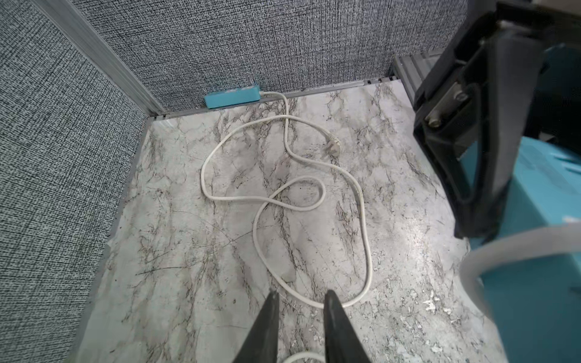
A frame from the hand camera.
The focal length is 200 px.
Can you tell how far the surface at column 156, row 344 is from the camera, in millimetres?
337 millimetres
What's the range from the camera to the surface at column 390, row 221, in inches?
14.9 inches
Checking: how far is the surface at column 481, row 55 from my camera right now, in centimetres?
9.2 centimetres
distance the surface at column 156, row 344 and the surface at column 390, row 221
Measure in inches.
17.7 inches
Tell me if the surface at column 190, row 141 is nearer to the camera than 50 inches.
Yes
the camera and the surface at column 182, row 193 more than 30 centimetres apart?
Yes
